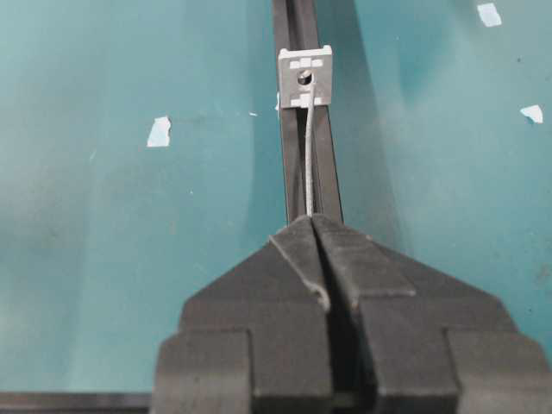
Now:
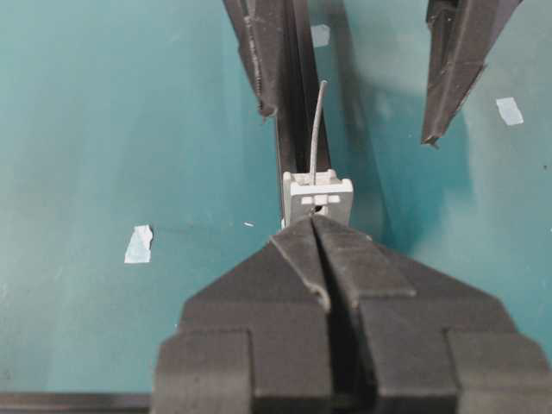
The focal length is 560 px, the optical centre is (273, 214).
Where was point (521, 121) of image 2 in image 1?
[499, 22]
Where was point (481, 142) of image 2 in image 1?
[462, 41]
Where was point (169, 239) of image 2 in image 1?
[185, 127]
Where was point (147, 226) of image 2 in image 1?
[165, 117]
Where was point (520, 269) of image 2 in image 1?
[490, 142]
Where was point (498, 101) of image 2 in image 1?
[479, 7]
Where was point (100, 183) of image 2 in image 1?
[124, 85]
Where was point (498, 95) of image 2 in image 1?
[479, 2]
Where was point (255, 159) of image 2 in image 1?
[259, 62]
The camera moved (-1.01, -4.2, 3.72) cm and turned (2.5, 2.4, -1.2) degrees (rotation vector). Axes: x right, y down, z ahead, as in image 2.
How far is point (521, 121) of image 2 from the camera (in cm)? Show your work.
Match in image 1: (499, 22)
Lens distortion: small
Corrected for the turn = (499, 22) rotated by (-2.5, -2.4, 1.2) degrees = (473, 56)
Parallax in y = 56 - 121 = -65 px
Pixels from centre = 56 - 214 = -158 px
Depth = (focal length × move down - pixels from centre × move ahead) / parallax = (560 × (-4.2) - (-158) × 3.72) / (-65) = (-2352 - (-587.76)) / (-65) = -1764.24 / (-65) = 27.1 cm
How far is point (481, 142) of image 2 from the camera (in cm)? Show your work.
Match in image 1: (462, 41)
Lens distortion: small
Corrected for the turn = (462, 41) rotated by (-2.5, -2.4, 1.2) degrees = (437, 73)
Parallax in y = 73 - 142 = -69 px
Pixels from centre = 73 - 214 = -141 px
Depth = (focal length × move down - pixels from centre × move ahead) / parallax = (560 × (-4.2) - (-141) × 3.72) / (-69) = (-2352 - (-524.52)) / (-69) = -1827.48 / (-69) = 26.5 cm
